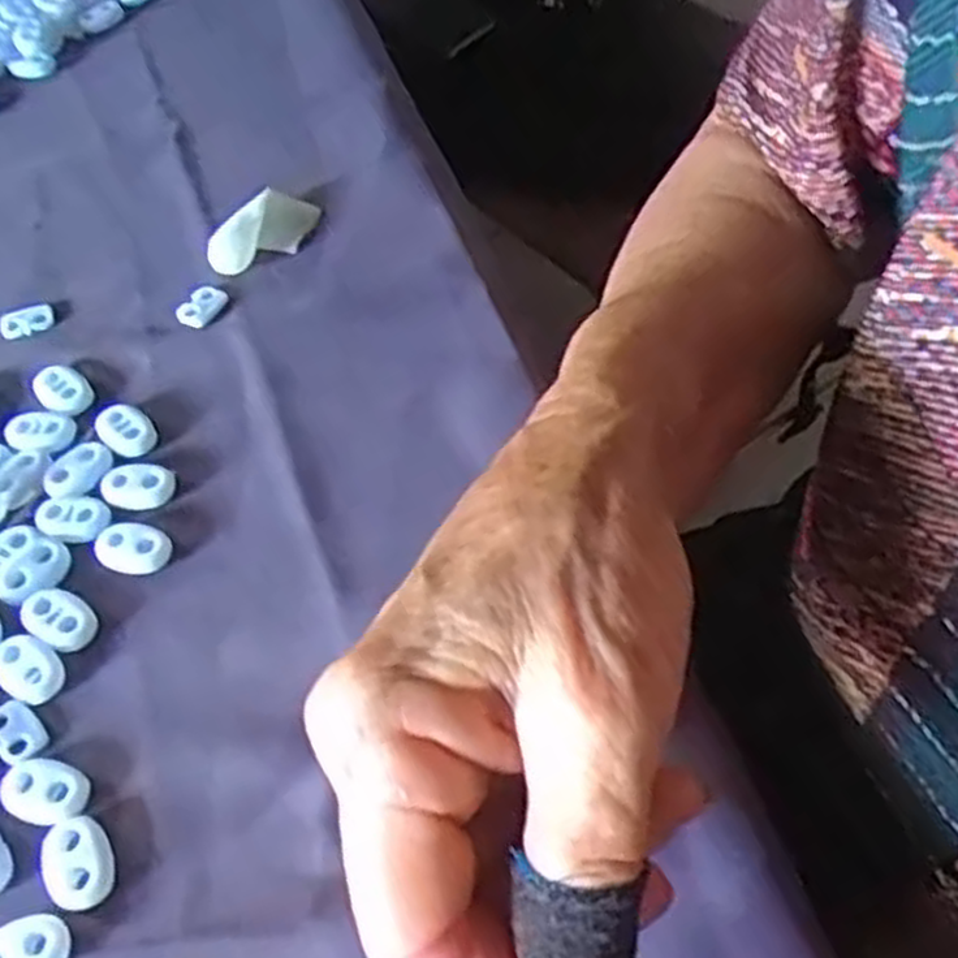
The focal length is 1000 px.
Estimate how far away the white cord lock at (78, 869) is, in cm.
24.3
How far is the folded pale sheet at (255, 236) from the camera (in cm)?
37.0
